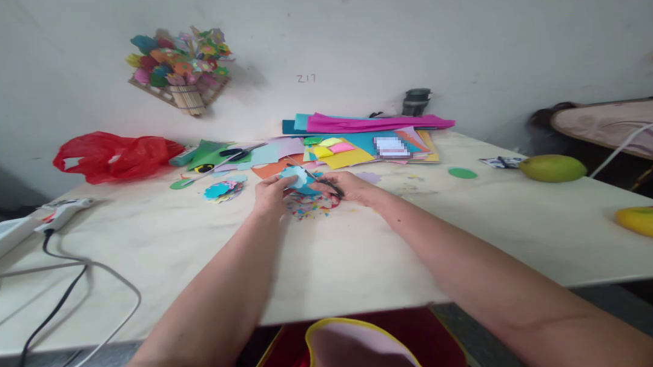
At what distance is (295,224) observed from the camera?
0.34m

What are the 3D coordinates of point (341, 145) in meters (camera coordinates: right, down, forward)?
(0.044, -0.155, 0.587)

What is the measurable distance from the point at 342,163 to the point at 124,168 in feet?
1.96

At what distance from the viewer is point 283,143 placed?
0.62m

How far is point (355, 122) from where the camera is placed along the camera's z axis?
27.78 inches

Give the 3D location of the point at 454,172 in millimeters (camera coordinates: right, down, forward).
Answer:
(288, -37, 486)

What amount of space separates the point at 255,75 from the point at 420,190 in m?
0.66

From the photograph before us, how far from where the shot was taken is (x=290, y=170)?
1.175 feet

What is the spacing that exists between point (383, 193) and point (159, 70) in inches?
28.10

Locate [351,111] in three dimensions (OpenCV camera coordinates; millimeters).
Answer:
(94, -374, 733)

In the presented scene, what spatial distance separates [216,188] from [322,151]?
0.32 m

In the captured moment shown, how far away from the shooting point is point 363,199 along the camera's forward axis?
32.1 cm

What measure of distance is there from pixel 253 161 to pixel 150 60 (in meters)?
0.47

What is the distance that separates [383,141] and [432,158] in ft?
0.50

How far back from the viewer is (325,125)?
69.0 centimetres

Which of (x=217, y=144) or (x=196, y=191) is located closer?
(x=196, y=191)

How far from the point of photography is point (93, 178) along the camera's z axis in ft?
1.42

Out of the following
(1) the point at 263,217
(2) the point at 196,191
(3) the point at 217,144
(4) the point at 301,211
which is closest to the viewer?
(1) the point at 263,217

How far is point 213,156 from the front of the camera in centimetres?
56.9

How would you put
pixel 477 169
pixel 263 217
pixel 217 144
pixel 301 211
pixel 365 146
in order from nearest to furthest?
pixel 263 217 → pixel 301 211 → pixel 477 169 → pixel 365 146 → pixel 217 144

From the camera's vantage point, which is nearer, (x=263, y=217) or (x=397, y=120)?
(x=263, y=217)

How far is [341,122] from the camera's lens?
69.8 cm

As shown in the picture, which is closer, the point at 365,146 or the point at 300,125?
the point at 365,146
